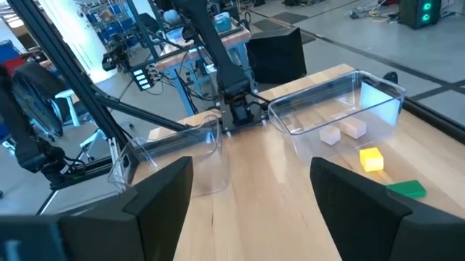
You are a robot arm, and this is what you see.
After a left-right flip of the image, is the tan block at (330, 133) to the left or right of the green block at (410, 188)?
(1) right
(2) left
(1) right
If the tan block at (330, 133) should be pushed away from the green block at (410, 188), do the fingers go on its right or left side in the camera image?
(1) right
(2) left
(1) right
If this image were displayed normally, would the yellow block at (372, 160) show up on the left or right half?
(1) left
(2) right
(2) right
